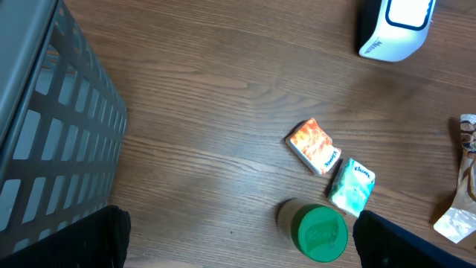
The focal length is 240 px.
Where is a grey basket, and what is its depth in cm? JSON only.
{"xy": [63, 120], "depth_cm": 15.8}
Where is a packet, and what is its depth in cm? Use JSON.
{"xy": [309, 141], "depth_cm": 36.4}
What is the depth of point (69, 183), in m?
0.182
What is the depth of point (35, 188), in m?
0.139
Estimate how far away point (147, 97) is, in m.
0.370
